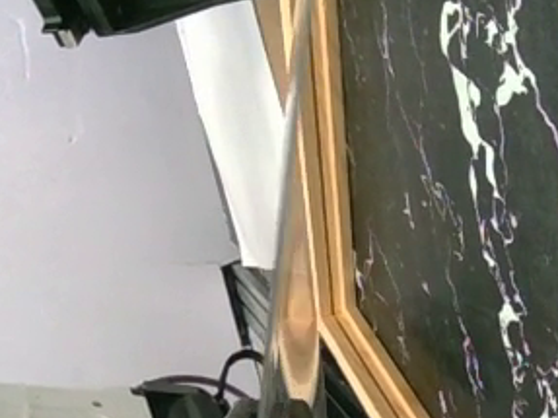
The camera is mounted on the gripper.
- For this image, determine the depth of pixel x=459, y=387.
- Seen from the camera, pixel x=459, y=387 lies at a depth of 36 centimeters.
- For this image, determine the depth of pixel x=529, y=306.
- Seen from the camera, pixel x=529, y=306 lies at a depth of 28 centimeters.
- For this image, determine the depth of pixel x=337, y=282.
- Seen from the camera, pixel x=337, y=282 lies at a depth of 46 centimeters.
- For this image, determine the depth of pixel x=131, y=399.
- Seen from the camera, pixel x=131, y=399 lies at a depth of 58 centimeters.
